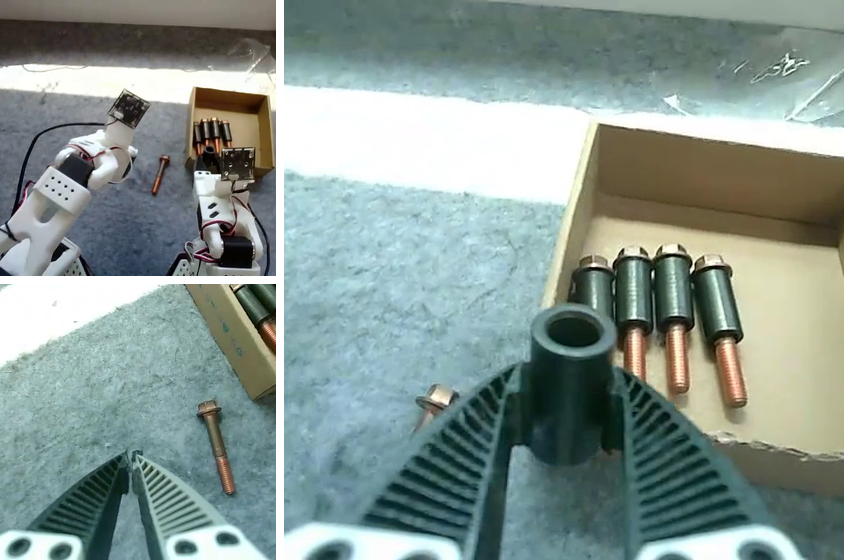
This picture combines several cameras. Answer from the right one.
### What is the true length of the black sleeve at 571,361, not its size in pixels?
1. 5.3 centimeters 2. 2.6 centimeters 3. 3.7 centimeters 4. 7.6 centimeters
3

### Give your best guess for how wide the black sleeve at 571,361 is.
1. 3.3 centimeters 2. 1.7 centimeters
2

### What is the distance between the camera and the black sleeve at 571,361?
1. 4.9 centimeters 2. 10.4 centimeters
2

